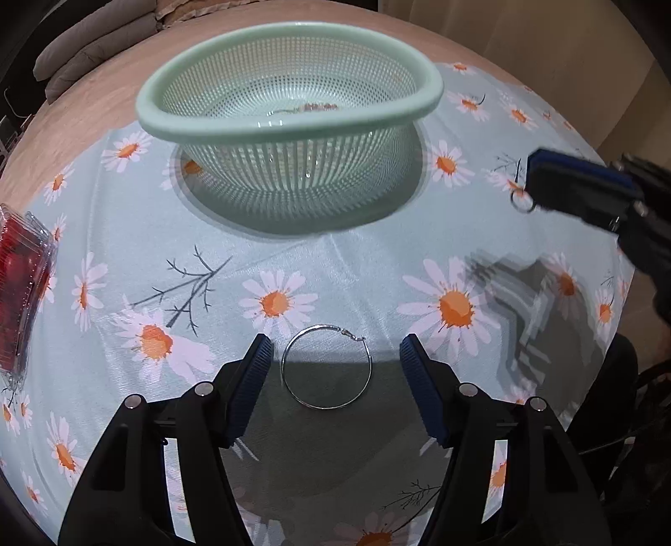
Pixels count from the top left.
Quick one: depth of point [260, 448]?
10 cm.

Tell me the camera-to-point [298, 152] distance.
11 cm.

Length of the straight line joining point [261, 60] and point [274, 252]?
21 cm.

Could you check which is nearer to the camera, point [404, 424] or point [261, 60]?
Point [404, 424].

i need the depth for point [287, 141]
9 cm.

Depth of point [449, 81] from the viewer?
26 cm.

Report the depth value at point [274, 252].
15 cm.

